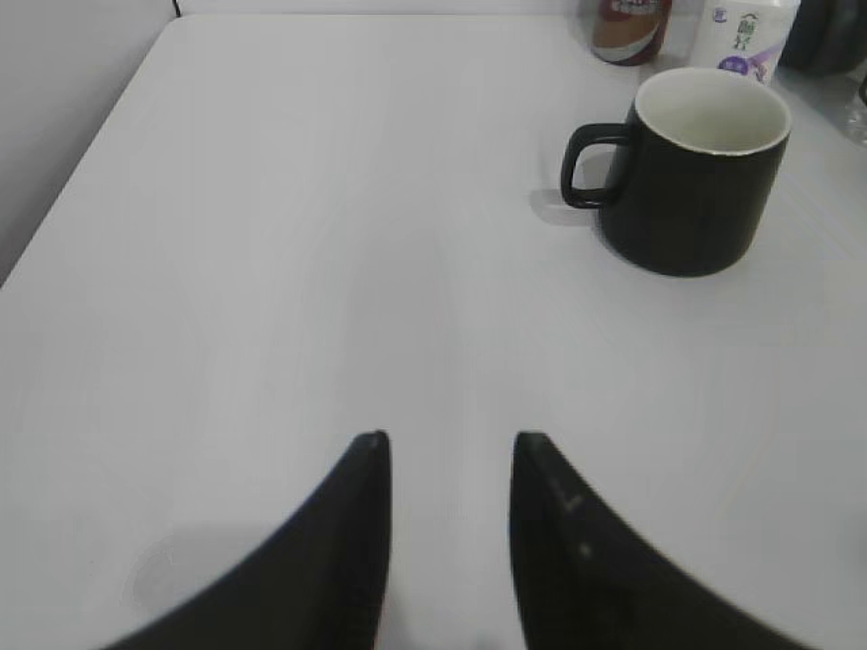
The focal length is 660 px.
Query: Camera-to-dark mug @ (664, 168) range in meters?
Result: 0.353 metres.
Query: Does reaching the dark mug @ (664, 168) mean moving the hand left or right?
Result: Right.
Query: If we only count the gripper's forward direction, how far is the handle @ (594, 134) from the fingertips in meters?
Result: 0.290 metres.
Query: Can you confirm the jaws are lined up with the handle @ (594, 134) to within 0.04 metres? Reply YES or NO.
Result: NO.
